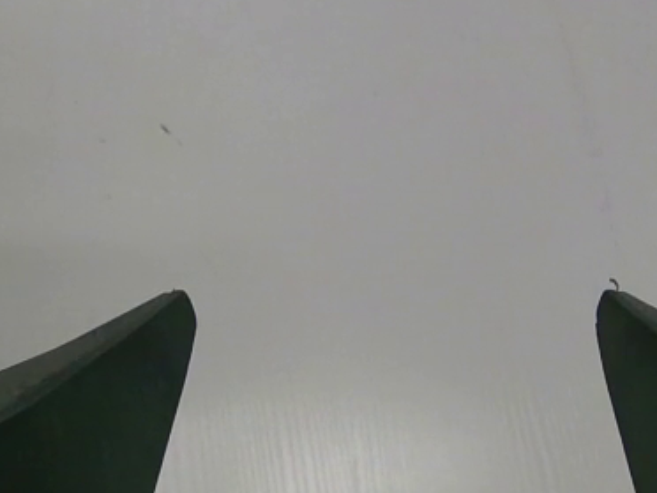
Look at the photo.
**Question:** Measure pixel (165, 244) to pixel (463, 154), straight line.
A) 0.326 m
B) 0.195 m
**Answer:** B

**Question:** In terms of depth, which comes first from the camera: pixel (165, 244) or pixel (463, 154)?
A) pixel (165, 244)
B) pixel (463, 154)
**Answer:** A

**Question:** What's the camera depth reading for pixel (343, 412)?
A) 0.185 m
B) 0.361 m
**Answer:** B

